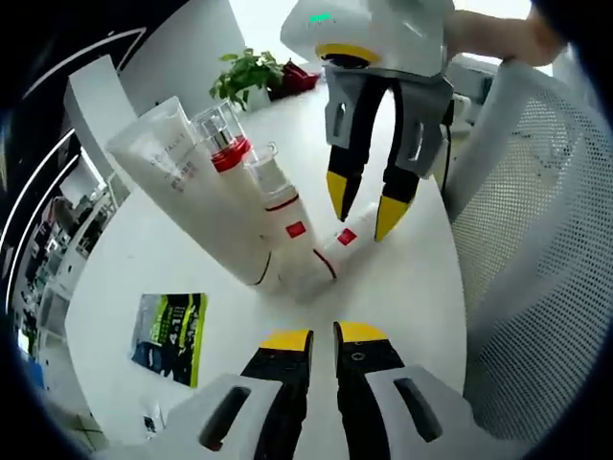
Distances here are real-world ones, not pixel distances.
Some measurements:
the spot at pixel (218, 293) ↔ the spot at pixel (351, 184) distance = 7.4 in
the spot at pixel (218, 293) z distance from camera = 8.4 in
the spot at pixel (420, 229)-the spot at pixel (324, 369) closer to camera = the spot at pixel (324, 369)
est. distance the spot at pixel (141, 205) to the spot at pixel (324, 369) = 28.7 in
